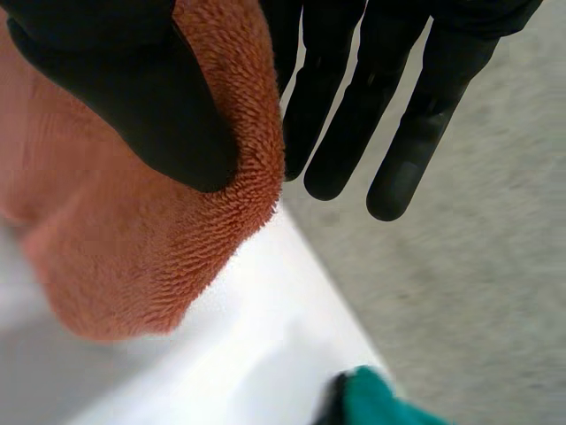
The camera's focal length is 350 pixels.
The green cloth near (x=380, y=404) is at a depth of 357 mm.
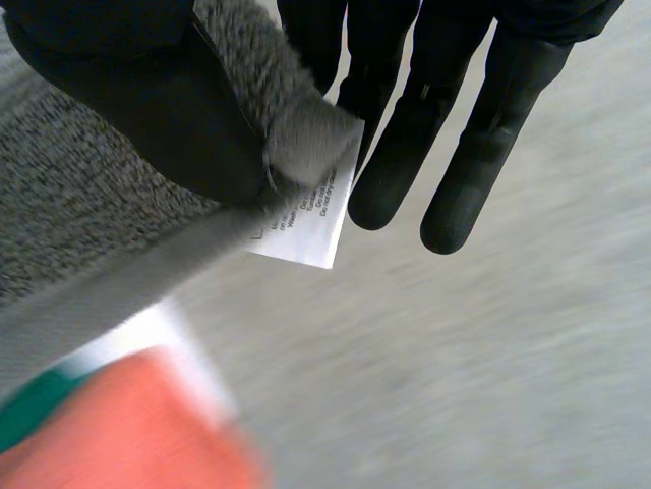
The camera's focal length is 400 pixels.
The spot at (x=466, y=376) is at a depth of 621 mm.
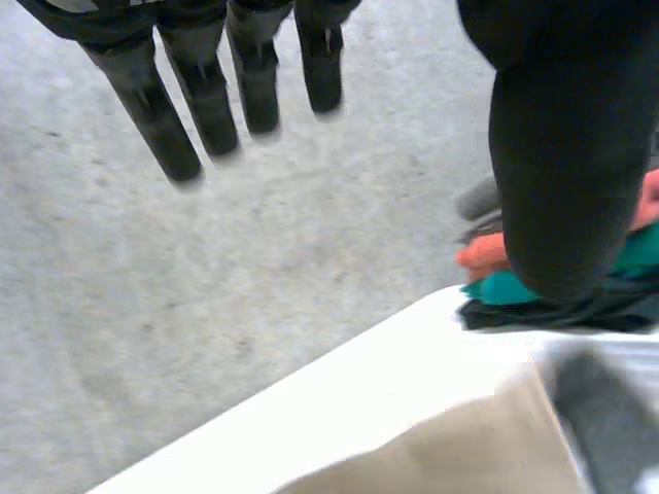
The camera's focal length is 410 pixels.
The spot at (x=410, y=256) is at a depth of 818 mm.
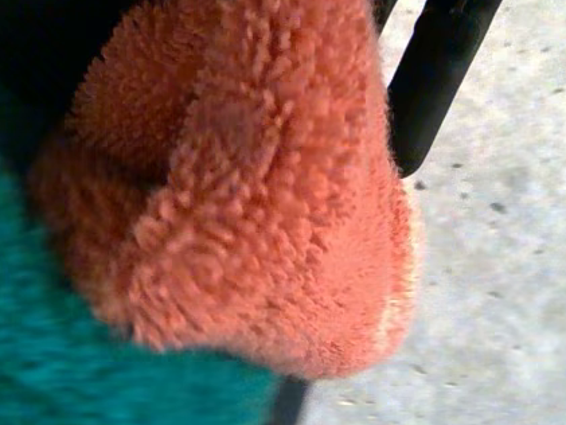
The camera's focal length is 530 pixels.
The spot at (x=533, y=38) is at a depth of 523 mm.
